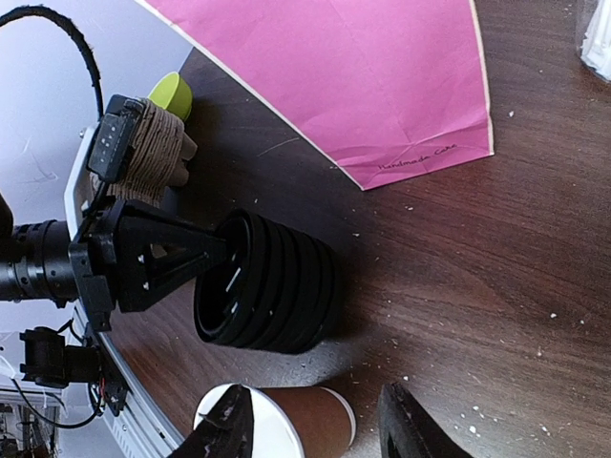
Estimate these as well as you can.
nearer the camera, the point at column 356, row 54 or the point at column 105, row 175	point at column 356, row 54
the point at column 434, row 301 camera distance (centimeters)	20.9
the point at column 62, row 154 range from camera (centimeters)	48.4
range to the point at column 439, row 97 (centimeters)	15.2
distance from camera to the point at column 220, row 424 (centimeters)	6.8
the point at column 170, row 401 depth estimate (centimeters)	32.7
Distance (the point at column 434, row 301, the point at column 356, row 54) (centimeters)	16.4
